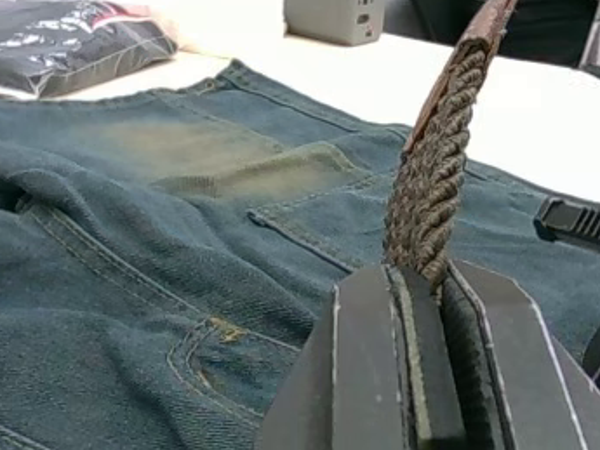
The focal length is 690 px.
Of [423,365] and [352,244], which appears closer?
[423,365]

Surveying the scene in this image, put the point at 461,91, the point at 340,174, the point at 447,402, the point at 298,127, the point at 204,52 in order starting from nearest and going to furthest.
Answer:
1. the point at 447,402
2. the point at 461,91
3. the point at 340,174
4. the point at 298,127
5. the point at 204,52

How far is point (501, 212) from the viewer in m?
0.375

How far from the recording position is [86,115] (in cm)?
49.9

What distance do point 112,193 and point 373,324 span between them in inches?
10.80

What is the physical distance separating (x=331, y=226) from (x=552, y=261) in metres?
0.111

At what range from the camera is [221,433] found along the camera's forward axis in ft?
0.677

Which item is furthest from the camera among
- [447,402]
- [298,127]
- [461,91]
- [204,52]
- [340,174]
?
[204,52]

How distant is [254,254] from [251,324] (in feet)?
0.172

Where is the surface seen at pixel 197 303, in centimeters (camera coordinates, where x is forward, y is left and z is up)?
(27.9, 4.1, -3.2)

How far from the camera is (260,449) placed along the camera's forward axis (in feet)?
0.201

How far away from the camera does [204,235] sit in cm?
31.9

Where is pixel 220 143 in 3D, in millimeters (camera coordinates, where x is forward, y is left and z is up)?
(466, 52, 53)

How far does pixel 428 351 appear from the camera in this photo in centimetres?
6.8

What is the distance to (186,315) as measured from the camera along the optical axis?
0.270m

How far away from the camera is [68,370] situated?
241 mm

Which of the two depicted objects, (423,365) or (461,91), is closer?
(423,365)

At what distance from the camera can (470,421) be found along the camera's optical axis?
0.206ft

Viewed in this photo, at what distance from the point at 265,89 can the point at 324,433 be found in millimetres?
529

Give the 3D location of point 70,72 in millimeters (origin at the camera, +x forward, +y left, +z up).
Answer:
(560, 176, 117)

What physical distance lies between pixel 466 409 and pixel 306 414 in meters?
0.015

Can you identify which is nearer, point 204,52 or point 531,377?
point 531,377
